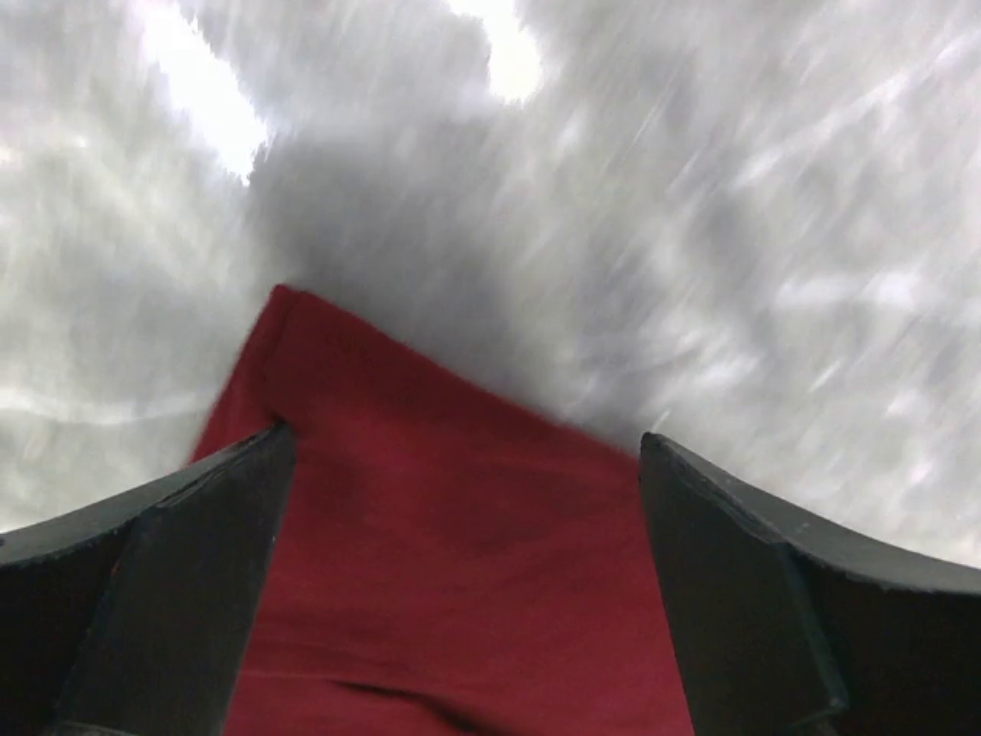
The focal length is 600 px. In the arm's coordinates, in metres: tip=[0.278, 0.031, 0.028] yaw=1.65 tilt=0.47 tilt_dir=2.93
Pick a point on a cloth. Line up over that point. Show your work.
Cloth: pixel (446, 583)
Spot straight below the gripper: (458, 409)
Offset right in the picture ≈ -0.005 m
Offset up in the picture ≈ -0.062 m
Picture right, in the arm's axes = (cos(yaw), sin(yaw)) = (cos(1.65), sin(1.65)) = (-0.079, 0.997)
Picture up, in the arm's axes = (-sin(yaw), cos(yaw)) = (-0.997, -0.079)
Move = offset right × picture right + offset up × picture up = -0.005 × (-0.079, 0.997) + (-0.062) × (-0.997, -0.079) = (0.062, 0.000) m
New position = tip + move = (0.278, 0.031) + (0.062, 0.000) = (0.340, 0.031) m
Length of the move = √(0.062² + 0.000²) = 0.062 m
Lined up before the move (within 0.02 m)? 0.062 ≥ 0.02, so no
